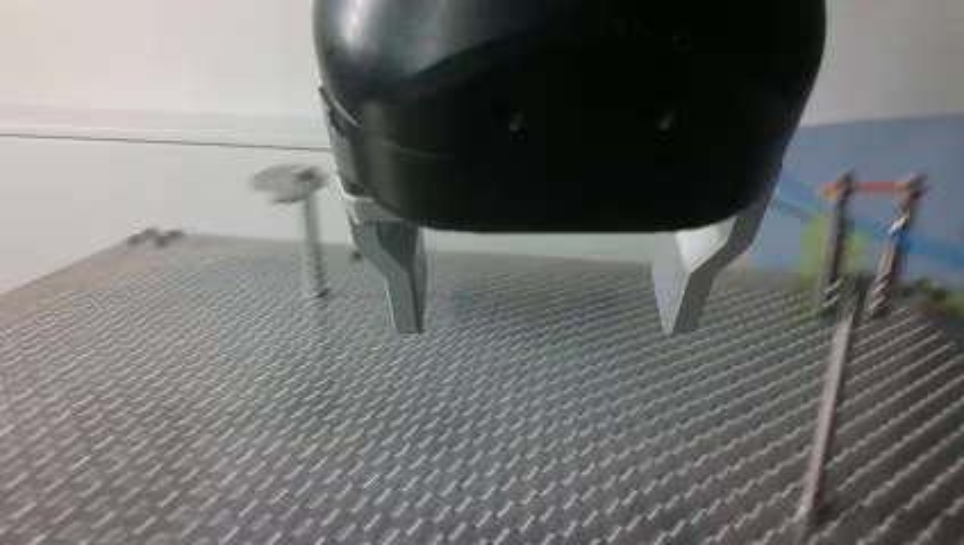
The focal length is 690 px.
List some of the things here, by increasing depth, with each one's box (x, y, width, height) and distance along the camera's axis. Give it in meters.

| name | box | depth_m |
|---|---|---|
| silver metal rod | [798, 277, 68, 261] | 0.294 |
| metal stand with orange bar | [814, 173, 111, 145] | 0.295 |
| silver metal rod | [302, 193, 25, 104] | 0.589 |

